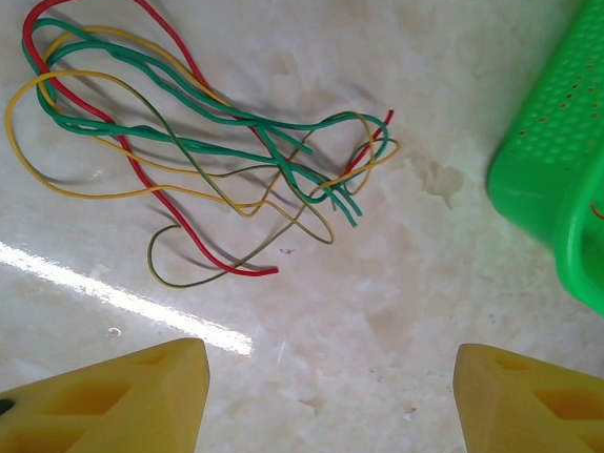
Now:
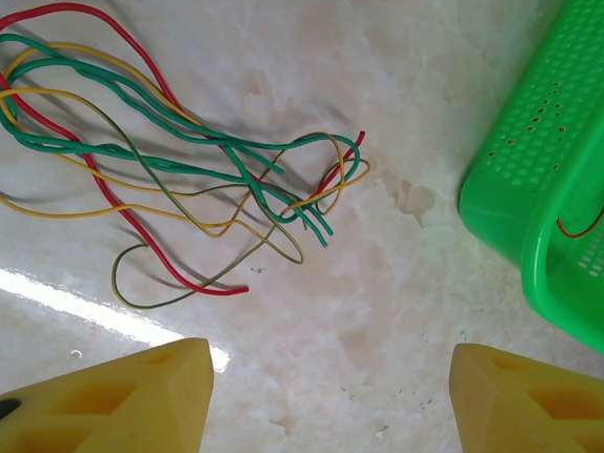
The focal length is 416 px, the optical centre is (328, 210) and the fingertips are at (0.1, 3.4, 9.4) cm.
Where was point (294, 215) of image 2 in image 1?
[323, 196]
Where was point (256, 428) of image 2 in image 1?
[286, 407]
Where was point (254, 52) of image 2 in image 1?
[281, 32]
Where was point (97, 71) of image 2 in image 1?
[129, 54]
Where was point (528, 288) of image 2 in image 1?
[562, 269]
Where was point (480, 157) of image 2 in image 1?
[510, 136]
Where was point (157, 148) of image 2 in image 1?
[189, 129]
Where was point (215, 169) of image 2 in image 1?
[245, 150]
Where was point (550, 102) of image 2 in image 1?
[585, 77]
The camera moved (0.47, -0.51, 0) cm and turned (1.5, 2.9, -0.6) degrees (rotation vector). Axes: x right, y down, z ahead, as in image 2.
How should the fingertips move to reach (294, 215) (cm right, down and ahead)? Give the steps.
In image 1: (323, 196)
Lens distortion: small
Without the rotation = (323, 196) rotated by (-1.5, -2.9, 0.6) degrees = (302, 207)
Disparity in x = 302 - 294 = 8 px, too small to triangulate
Estimated depth ≈ 23.7 cm
Right of the camera = (x - centre x) · depth / focal length = (294 - 328) · 23.7 / 416 = -1.9 cm
Down from the camera = (y - centre y) · depth / focal length = (215 - 210) · 23.7 / 416 = 0.3 cm
Offset = (right, down, depth) - fingertips = (-1.9, 0.3, 23.7) - (0.1, 3.4, 9.4) = (-2.0, -3.1, 14.3) cm
Between the fingers? no
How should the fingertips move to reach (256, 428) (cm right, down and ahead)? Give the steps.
In image 1: (286, 407)
Lens distortion: small
Without the rotation = (286, 407) rotated by (-1.5, -2.9, 0.6) degrees = (262, 421)
Disparity in y = 421 - 428 = -7 px, too small to triangulate
Estimated depth ≈ 29.2 cm
Right of the camera ≈ -5.1 cm
Down from the camera ≈ 15.5 cm
Offset = (right, down, depth) - fingertips = (-5.1, 15.5, 29.2) - (0.1, 3.4, 9.4) = (-5.2, 12.1, 19.8) cm
Between the fingers? no
